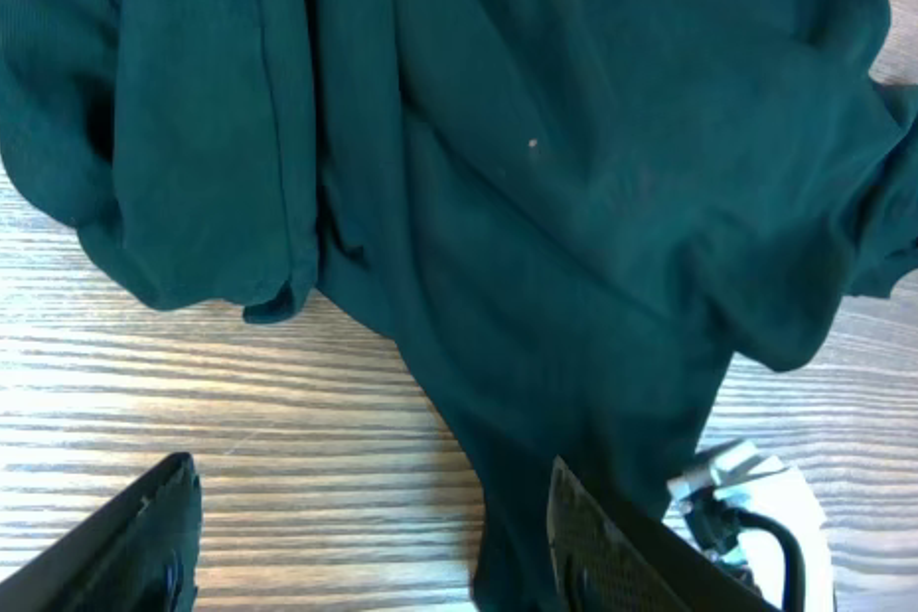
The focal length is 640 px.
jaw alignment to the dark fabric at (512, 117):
Right by 4.8 cm and up by 1.7 cm
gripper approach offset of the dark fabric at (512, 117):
15.6 cm
